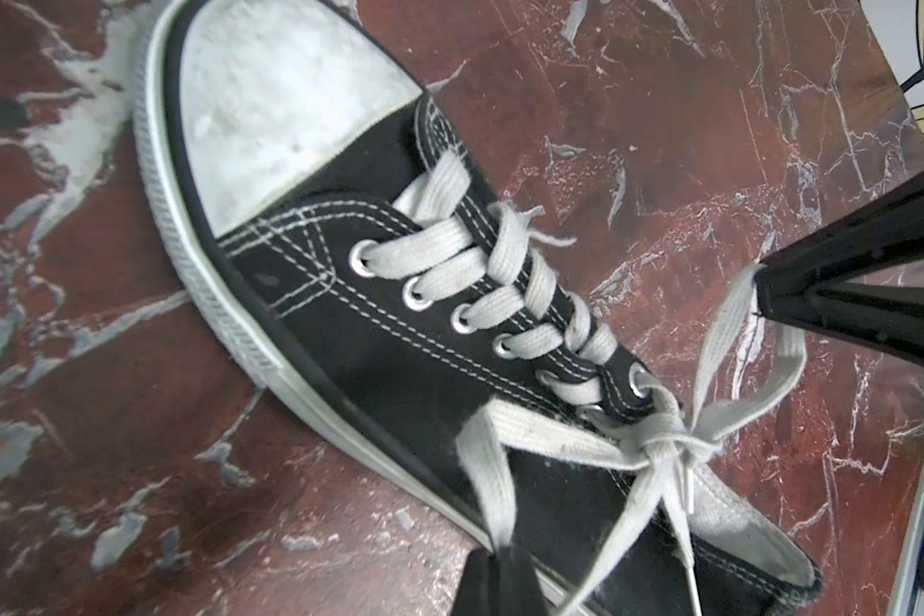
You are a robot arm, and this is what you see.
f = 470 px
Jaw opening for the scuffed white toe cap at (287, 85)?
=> Around 5.3 cm across.
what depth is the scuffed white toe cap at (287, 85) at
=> It's 12.0 cm away.
